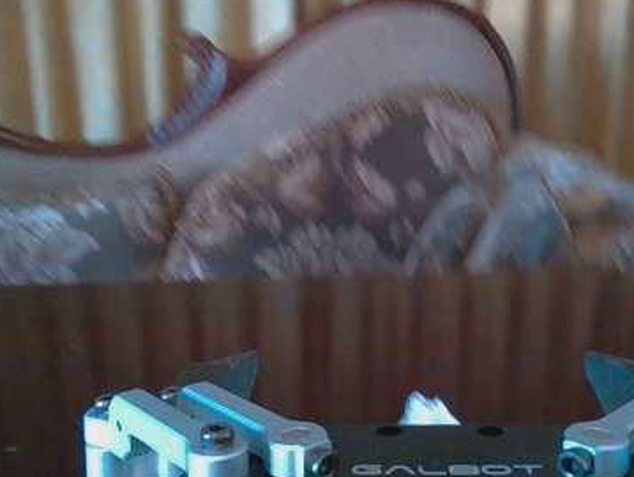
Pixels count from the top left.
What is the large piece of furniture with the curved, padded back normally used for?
It is normally used for sitting on.
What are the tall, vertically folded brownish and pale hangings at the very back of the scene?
They look like curtains.
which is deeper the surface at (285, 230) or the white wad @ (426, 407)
The surface at (285, 230).
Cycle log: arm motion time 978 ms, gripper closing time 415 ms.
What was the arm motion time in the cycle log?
The arm motion time was 978 ms.
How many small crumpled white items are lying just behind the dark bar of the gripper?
There is one small crumpled white item there.
